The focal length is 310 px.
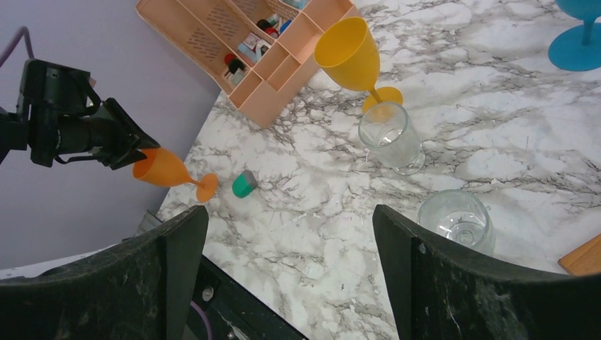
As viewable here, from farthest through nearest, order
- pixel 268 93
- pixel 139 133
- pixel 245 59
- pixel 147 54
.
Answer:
pixel 245 59 → pixel 147 54 → pixel 268 93 → pixel 139 133

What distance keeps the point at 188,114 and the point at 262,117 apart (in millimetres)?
309

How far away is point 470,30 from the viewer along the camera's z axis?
509 millimetres

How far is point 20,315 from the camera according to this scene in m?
0.051

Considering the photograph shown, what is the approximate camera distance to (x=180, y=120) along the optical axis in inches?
33.96

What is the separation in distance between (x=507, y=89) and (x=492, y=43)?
91 mm

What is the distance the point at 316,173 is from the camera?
0.577m

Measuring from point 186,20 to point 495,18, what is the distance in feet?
2.235

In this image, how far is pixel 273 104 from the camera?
68.1 centimetres

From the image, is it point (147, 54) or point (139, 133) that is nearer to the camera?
point (139, 133)

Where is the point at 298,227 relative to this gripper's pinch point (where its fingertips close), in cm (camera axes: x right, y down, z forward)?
(-0.1, 8.0, 40.4)

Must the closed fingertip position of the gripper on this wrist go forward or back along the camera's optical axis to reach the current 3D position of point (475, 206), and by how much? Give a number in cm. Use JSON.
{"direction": "forward", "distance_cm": 16.1}

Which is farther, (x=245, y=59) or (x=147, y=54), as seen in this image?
(x=245, y=59)

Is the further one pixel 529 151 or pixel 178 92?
pixel 178 92

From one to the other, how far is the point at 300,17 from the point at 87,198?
2.170 ft

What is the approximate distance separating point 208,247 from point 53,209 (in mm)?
377

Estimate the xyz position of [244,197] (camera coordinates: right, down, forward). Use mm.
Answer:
(-123, 54, 662)

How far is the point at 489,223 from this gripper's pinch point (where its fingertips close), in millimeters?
234

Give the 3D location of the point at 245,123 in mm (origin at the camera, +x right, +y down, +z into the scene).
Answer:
(-140, -119, 760)

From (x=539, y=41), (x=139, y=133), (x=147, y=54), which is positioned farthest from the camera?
(x=147, y=54)

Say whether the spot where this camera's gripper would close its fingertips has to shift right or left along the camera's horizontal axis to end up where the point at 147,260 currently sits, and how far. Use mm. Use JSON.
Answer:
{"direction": "left", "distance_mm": 41}

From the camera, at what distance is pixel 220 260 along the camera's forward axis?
2.069ft

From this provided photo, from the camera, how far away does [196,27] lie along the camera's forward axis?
0.796 m

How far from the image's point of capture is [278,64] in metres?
0.688

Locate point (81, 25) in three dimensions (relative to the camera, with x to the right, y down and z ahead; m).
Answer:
(-0.476, -0.317, 0.655)

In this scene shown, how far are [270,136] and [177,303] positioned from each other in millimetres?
594

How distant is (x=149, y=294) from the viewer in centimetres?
9.2
